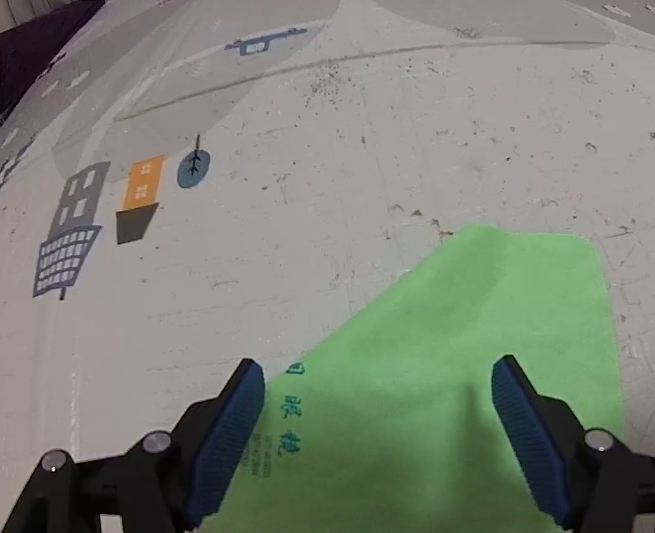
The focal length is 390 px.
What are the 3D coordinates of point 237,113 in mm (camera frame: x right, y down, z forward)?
(-60, -98, 233)

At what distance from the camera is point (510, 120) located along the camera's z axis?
7.56 inches

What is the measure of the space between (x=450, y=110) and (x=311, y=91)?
8.9cm

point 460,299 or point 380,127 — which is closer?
point 460,299

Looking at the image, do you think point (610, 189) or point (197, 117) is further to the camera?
point (197, 117)

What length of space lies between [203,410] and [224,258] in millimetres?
97

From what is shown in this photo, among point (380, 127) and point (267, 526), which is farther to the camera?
point (380, 127)

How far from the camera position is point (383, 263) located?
0.541 ft

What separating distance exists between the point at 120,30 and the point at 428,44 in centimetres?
51.8

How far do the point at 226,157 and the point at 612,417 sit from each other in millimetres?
230

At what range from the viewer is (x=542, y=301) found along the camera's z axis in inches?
5.65

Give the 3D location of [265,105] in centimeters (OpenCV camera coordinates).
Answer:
(-4.1, -10.2, 23.2)

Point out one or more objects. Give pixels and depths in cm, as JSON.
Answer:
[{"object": "green cleaning cloth", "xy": [477, 361], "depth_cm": 13.7}, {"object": "printed play mat", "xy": [375, 120], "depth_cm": 20.8}]

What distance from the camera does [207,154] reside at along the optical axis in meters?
0.218

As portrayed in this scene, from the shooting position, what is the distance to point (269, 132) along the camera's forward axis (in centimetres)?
21.8

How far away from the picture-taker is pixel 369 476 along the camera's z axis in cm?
12.4

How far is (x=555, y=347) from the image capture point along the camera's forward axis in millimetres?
133

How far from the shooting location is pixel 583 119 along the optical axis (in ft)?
0.605
